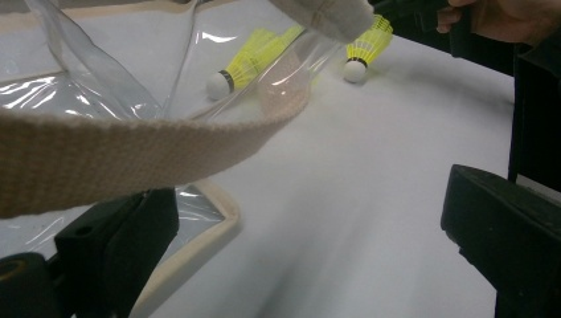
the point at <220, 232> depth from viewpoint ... 16 cm
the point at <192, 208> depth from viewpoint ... 18 cm
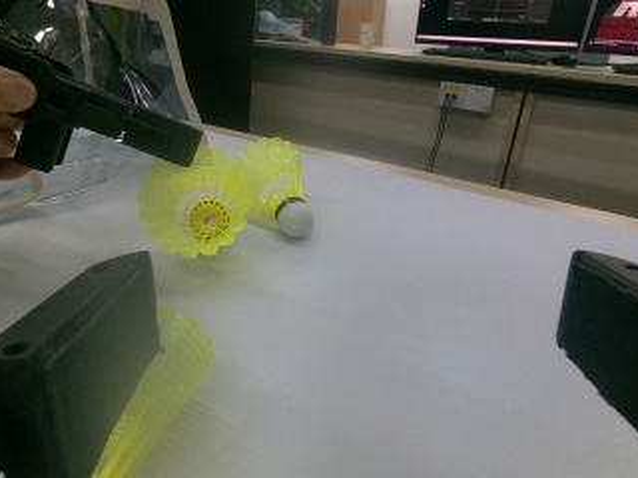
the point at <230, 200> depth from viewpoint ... 28 cm
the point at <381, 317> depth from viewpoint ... 24 cm
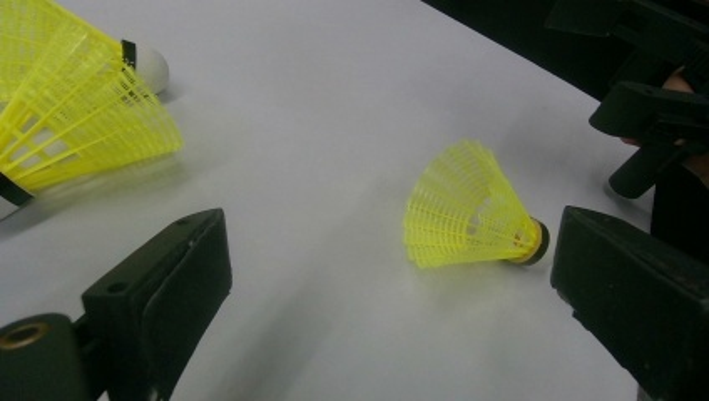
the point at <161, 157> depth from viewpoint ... 18 cm
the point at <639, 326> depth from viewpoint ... 7 cm
